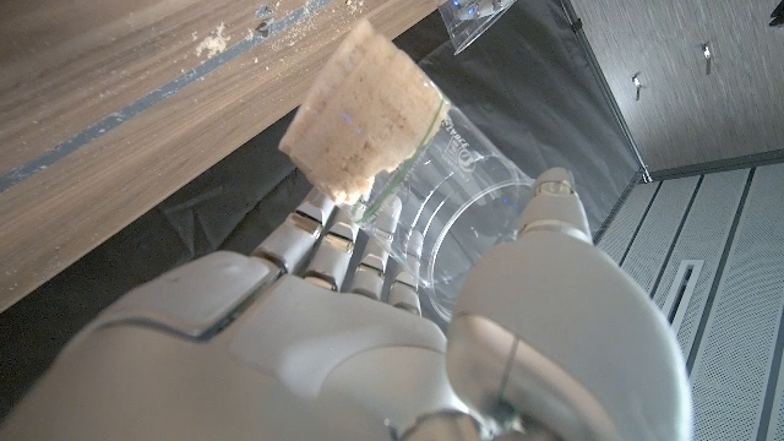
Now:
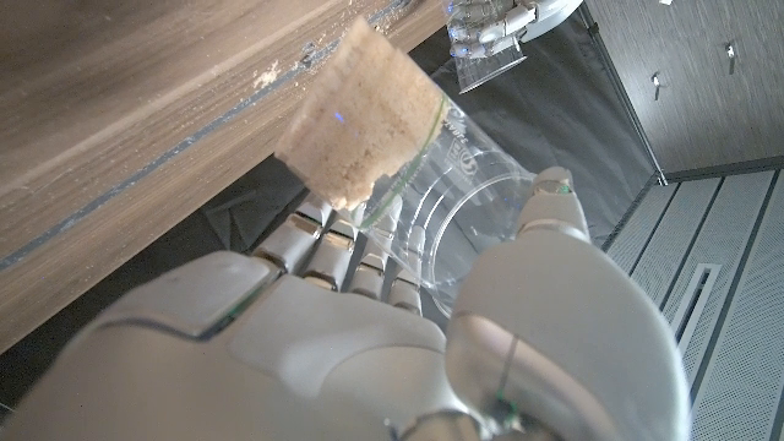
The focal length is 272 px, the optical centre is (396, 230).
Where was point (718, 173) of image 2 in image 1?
[697, 171]
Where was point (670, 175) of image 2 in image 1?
[653, 174]
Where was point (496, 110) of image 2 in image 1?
[481, 104]
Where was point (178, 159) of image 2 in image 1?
[107, 141]
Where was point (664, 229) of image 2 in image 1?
[648, 227]
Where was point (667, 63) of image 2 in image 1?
[646, 64]
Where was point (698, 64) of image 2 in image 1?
[676, 64]
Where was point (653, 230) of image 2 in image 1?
[637, 228]
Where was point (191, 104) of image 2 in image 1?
[107, 66]
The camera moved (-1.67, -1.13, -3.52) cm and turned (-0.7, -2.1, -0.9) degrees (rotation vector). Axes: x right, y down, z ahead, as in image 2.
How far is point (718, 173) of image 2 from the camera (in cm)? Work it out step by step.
In image 1: (697, 171)
Lens distortion: small
Corrected for the turn = (697, 171) rotated by (0.7, 2.1, 0.9) degrees = (722, 170)
Shift in x = 722 - 718 = 4 px, too small to triangulate
Depth by eye ≈ 173.8 cm
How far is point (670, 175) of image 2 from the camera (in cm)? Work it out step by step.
In image 1: (653, 174)
Lens distortion: small
Corrected for the turn = (653, 174) rotated by (0.7, 2.1, 0.9) degrees = (674, 173)
Shift in x = 674 - 670 = 4 px, too small to triangulate
Depth by eye ≈ 192.2 cm
